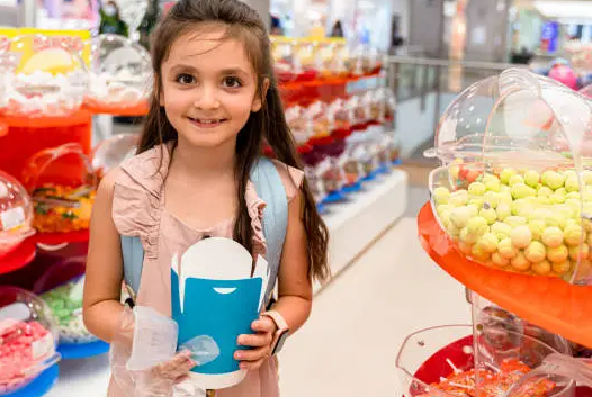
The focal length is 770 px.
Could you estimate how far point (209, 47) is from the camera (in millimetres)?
1588

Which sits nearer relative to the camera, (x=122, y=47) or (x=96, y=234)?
(x=96, y=234)

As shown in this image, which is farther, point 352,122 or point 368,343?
point 352,122

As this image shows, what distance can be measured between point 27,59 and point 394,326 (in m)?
2.59

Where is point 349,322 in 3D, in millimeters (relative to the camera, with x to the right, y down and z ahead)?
(322, 746, 4634)

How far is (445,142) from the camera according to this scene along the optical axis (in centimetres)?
226

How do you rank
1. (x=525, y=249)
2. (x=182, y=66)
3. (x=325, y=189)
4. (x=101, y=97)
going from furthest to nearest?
(x=325, y=189) → (x=101, y=97) → (x=182, y=66) → (x=525, y=249)

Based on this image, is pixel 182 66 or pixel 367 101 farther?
pixel 367 101

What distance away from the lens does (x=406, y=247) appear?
6415 mm

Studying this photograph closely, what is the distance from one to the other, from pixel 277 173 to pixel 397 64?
7.95m

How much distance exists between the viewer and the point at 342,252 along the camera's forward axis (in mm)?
5680

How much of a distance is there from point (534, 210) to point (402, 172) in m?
6.26

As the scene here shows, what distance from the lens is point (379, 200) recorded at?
663cm

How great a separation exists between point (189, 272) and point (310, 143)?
4.34 metres

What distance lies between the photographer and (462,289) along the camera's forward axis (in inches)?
211

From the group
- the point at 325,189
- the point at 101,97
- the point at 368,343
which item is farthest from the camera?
the point at 325,189

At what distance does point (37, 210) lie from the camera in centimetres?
321

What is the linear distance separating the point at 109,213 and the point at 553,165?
0.96 metres

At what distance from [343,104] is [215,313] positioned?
4978mm

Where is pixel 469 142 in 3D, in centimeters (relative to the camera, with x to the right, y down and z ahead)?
(50, -16, 223)

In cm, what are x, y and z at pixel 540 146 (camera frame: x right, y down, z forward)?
(58, -12, 183)

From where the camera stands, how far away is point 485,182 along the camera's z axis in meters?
1.58

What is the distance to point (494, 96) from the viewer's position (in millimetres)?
2002
